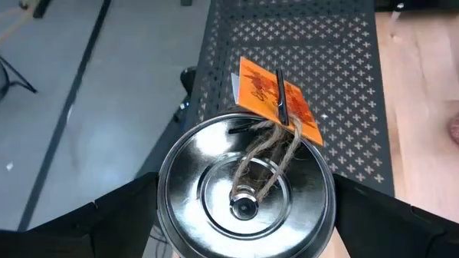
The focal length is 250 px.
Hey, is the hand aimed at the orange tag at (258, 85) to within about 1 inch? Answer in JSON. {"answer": false}
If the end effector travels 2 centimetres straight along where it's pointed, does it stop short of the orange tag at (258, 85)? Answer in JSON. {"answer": false}
